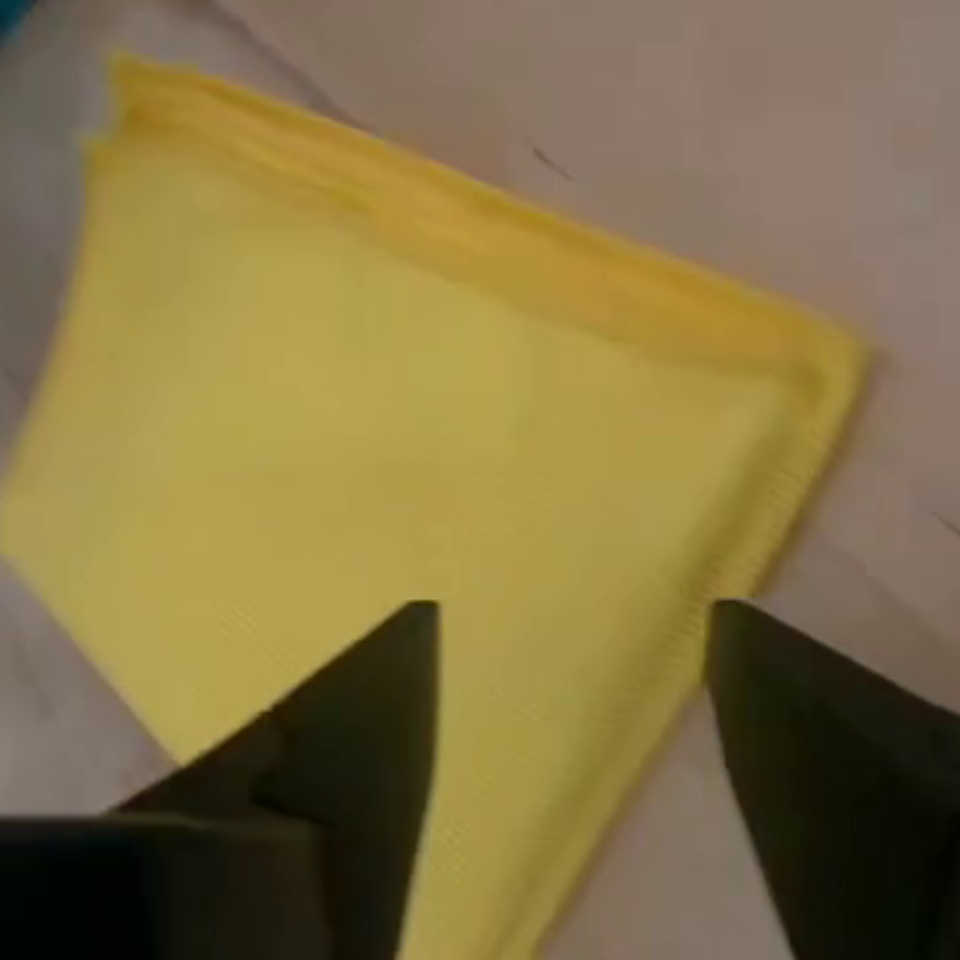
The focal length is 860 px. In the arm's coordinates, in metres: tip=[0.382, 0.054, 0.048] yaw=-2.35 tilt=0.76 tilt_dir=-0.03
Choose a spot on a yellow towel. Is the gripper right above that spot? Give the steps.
Yellow towel: pixel (401, 396)
Spot straight below the gripper: (738, 630)
Offset right in the picture ≈ -0.077 m
Offset up in the picture ≈ 0.054 m
Picture right, in the arm's axes = (cos(yaw), sin(yaw)) = (cos(-2.35), sin(-2.35)) = (-0.703, -0.711)
Picture up, in the arm's axes = (-sin(yaw), cos(yaw)) = (0.711, -0.703)
Move = offset right * picture right + offset up * picture up = -0.077 * (-0.703, -0.711) + 0.054 * (0.711, -0.703) = (0.093, 0.017) m
Target = tip + move = (0.382, 0.054) + (0.093, 0.017) = (0.475, 0.071) m
Length of the move = sqrt(0.093^2 + 0.017^2) = 0.095 m
Lined up (within 0.02 m)? 0.095 >= 0.02, so no
